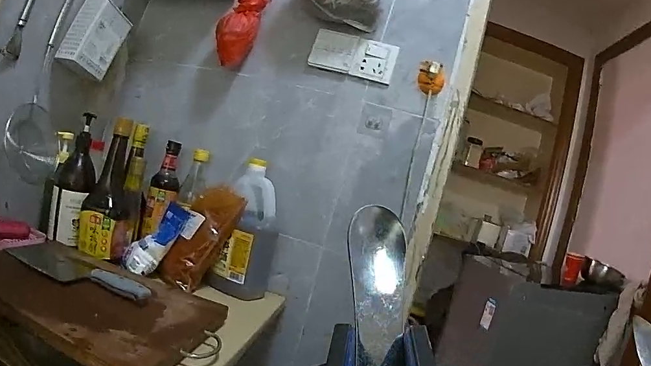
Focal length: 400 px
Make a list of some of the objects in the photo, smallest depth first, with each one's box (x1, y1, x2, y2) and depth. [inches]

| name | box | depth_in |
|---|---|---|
| kitchen knife | [8, 242, 152, 304] | 17.6 |
| glass sauce bottle | [78, 118, 133, 262] | 22.0 |
| brown plastic bag | [159, 186, 246, 292] | 24.4 |
| glass sauce bottle | [124, 123, 150, 242] | 25.7 |
| plastic jug | [211, 158, 279, 300] | 26.5 |
| glass sauce bottle | [142, 140, 181, 236] | 27.5 |
| glass sauce bottle | [177, 148, 211, 205] | 28.9 |

